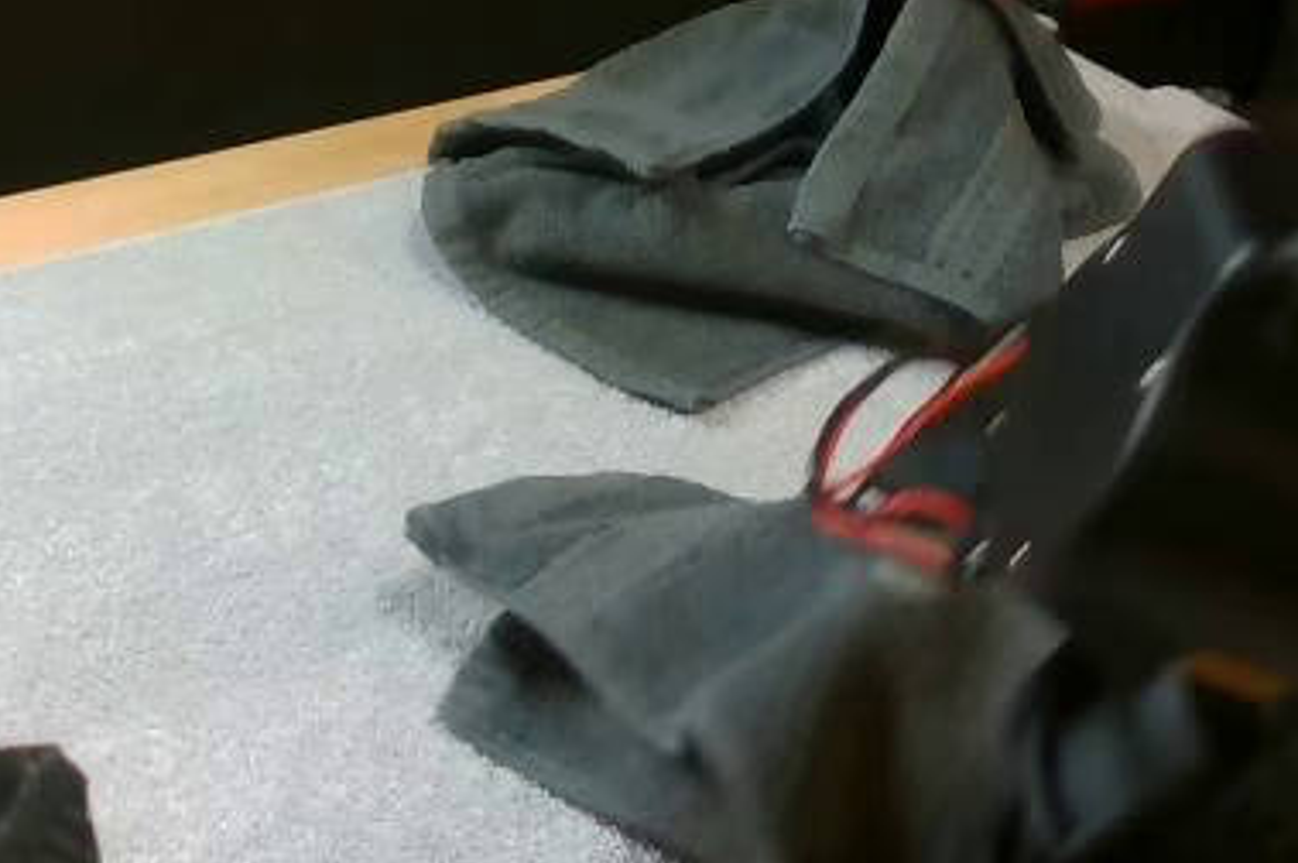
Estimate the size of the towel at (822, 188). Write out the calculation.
True size: about 23.4 cm
Edge pixels: (495, 311), (1082, 91)
Size in the image = sqrt((1082 - 495)^2 + (311 - 91)^2) = 627 px
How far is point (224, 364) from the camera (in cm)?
68.5
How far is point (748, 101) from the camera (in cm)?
71.1
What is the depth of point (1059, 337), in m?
0.30
